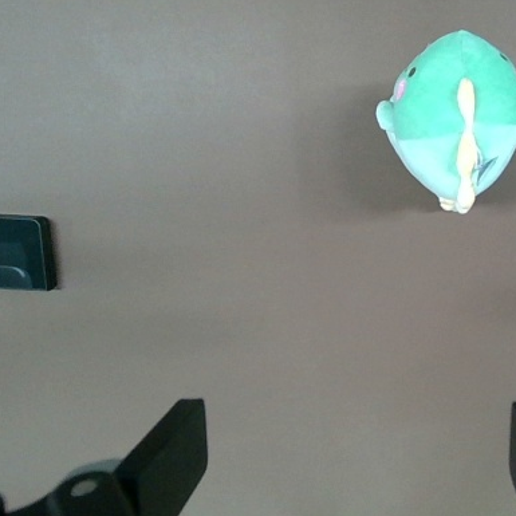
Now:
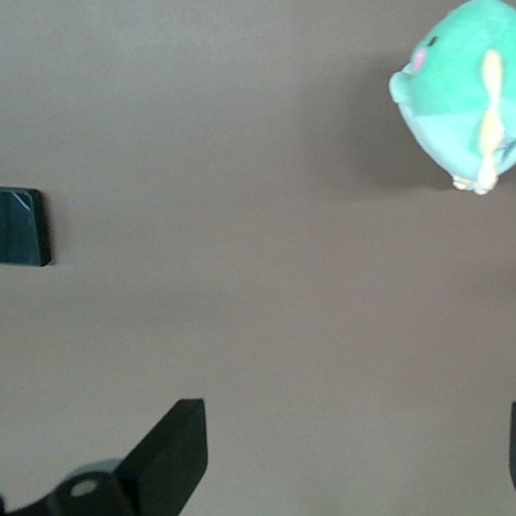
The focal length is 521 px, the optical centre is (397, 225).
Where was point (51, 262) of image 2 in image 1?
[57, 286]
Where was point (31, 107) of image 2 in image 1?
[41, 140]
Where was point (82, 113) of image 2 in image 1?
[89, 144]
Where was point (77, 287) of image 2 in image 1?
[81, 310]
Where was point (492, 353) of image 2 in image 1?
[483, 369]
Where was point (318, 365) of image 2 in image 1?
[314, 384]
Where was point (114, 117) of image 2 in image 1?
[119, 147]
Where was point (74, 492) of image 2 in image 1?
on the gripper
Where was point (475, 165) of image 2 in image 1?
[454, 185]
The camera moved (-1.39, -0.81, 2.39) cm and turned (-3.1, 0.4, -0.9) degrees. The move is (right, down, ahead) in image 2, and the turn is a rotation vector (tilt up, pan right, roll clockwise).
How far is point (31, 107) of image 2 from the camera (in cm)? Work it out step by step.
In image 1: (41, 140)
Lens distortion: small
Corrected for the turn = (41, 140) rotated by (3.1, -0.4, 0.9) degrees = (33, 105)
Parallax in x = 33 − 31 = 2 px, too small to triangulate
Estimated depth ≈ 53.1 cm
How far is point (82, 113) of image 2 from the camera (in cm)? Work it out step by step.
In image 1: (89, 144)
Lens distortion: small
Corrected for the turn = (89, 144) rotated by (3.1, -0.4, 0.9) degrees = (82, 110)
Parallax in y = 110 − 113 = -3 px, too small to triangulate
Estimated depth ≈ 53.0 cm
